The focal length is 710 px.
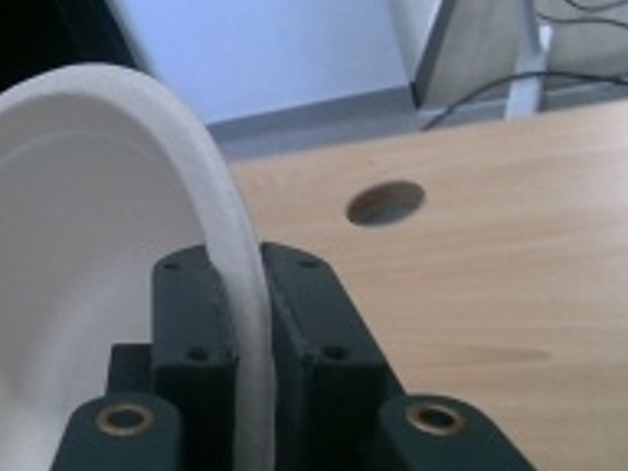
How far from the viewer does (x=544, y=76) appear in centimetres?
177.9

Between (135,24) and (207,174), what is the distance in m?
1.99

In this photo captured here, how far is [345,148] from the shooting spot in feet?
1.79

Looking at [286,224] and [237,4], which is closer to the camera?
[286,224]

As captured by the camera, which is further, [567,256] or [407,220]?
[407,220]

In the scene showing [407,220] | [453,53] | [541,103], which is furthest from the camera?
[453,53]

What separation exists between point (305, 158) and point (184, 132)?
0.44m

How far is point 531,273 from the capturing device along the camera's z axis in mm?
377

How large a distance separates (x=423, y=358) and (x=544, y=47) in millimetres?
1701

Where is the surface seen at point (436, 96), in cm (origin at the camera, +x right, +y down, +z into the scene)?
(30.5, -36.0, 195.9)

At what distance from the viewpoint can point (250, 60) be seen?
6.406ft

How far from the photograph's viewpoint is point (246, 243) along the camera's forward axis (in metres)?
0.10

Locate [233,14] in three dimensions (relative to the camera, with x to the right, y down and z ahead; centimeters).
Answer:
(-21.5, -57.8, 187.7)

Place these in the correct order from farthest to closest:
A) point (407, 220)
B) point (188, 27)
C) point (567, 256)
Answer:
point (188, 27) → point (407, 220) → point (567, 256)

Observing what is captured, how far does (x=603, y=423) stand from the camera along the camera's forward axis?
296mm

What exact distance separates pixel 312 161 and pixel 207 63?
1531mm

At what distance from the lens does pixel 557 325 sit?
344mm

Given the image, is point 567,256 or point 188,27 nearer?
point 567,256

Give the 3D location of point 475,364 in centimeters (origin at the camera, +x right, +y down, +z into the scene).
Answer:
(7.1, 5.9, 33.7)

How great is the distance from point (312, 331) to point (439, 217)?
0.36 metres

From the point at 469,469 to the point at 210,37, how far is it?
197.2 centimetres

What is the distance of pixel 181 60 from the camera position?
1.99 m

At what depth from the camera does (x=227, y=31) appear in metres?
1.91
